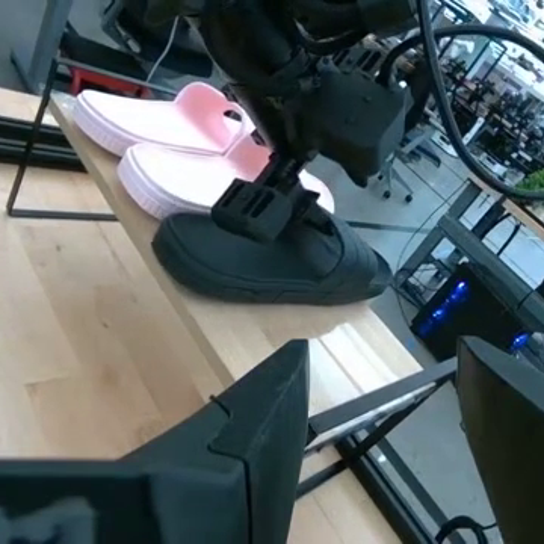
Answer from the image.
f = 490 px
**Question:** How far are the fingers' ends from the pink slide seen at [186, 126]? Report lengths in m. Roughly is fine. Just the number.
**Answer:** 0.44

